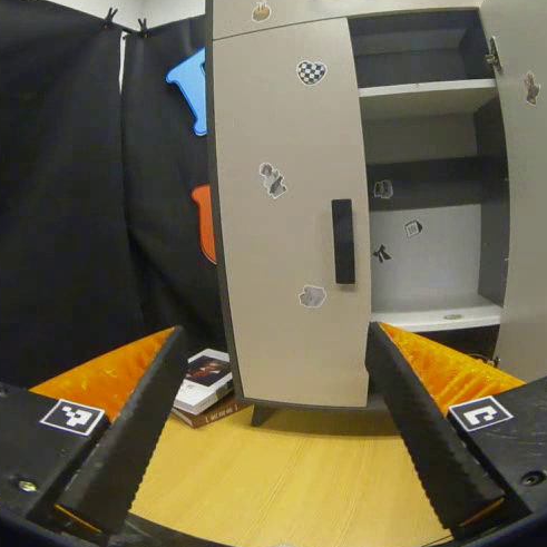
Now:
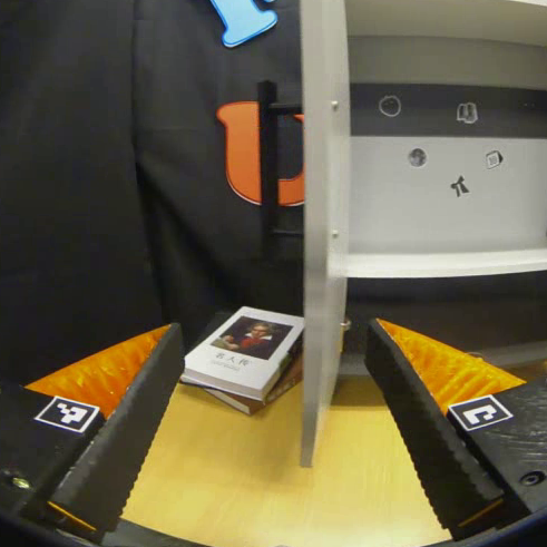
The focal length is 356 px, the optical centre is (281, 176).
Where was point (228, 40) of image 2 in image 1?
[198, 130]
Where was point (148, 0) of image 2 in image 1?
[134, 91]
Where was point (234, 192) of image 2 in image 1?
[208, 260]
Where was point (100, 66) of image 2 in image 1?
[96, 153]
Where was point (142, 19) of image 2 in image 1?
[130, 109]
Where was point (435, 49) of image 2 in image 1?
hidden
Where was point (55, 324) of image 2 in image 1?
[62, 356]
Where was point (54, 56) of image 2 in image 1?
[57, 148]
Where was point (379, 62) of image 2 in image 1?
hidden
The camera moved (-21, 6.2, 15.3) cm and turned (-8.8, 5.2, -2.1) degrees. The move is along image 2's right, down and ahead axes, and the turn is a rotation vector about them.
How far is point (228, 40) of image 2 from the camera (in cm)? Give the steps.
Match in image 1: (198, 130)
Lens distortion: too large to triangulate
Estimated depth ≈ 87.5 cm
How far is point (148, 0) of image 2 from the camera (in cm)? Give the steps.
Match in image 1: (134, 91)
Lens distortion: too large to triangulate
Estimated depth ≈ 87.7 cm
